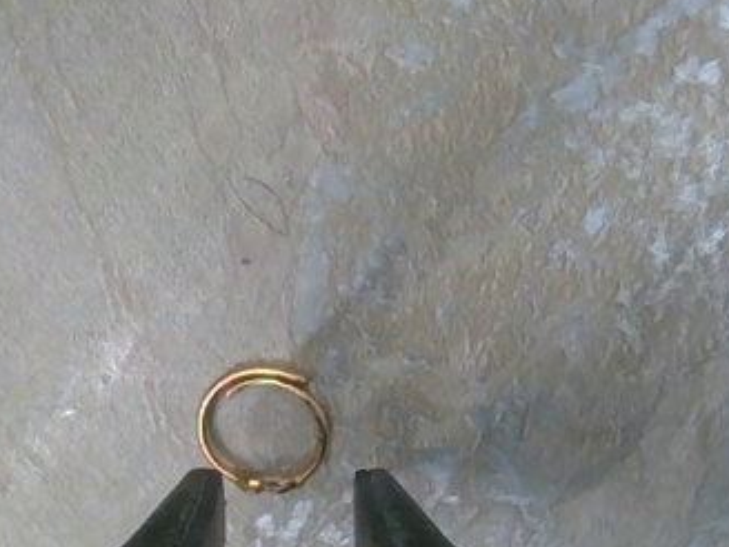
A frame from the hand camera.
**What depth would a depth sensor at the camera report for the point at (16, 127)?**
Around 15.0 centimetres

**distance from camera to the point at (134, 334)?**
Around 15.6 centimetres

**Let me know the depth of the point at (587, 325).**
Around 14.7 centimetres

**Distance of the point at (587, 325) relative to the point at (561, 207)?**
Around 1.8 centimetres

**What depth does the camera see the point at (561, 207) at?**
Around 14.4 centimetres

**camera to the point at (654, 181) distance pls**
Around 14.1 centimetres

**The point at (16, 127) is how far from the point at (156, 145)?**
Around 2.3 centimetres

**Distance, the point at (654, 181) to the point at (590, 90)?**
Around 1.6 centimetres

